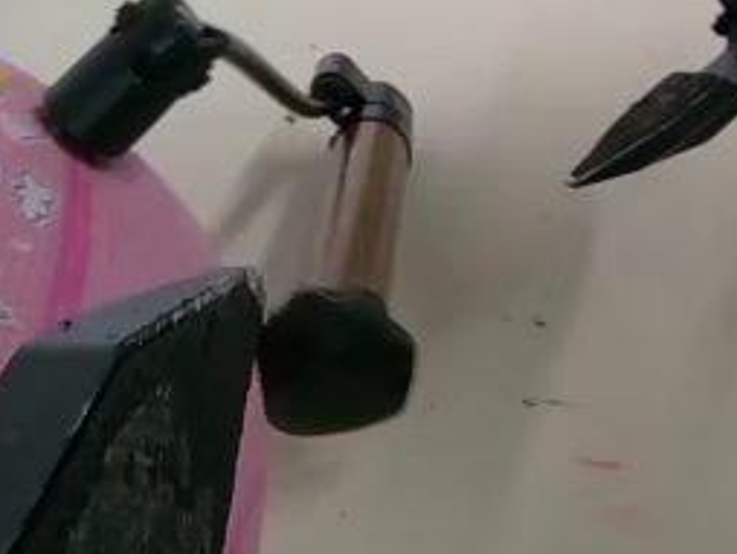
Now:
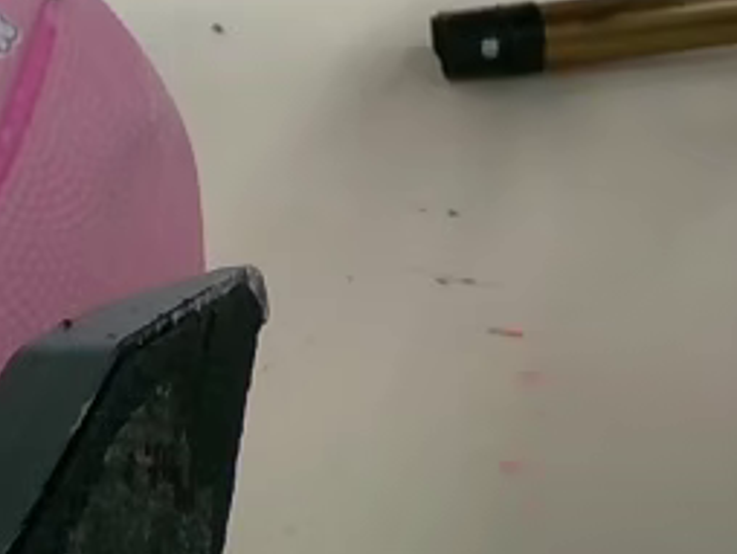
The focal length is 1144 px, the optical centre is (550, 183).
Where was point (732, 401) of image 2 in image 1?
out of view
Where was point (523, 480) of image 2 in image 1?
out of view
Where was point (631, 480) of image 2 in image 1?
out of view
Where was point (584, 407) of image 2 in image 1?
out of view
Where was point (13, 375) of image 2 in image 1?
on the gripper
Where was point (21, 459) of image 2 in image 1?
on the gripper
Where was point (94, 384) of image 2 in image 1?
on the gripper
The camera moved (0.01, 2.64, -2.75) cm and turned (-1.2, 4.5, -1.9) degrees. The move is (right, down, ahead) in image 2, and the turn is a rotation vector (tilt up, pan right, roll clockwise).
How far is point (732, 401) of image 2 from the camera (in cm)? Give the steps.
Match in image 1: out of view, so can't triangulate
Depth ≈ 32.9 cm
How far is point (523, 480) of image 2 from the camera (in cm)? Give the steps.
Match in image 1: out of view, so can't triangulate
Depth ≈ 29.8 cm
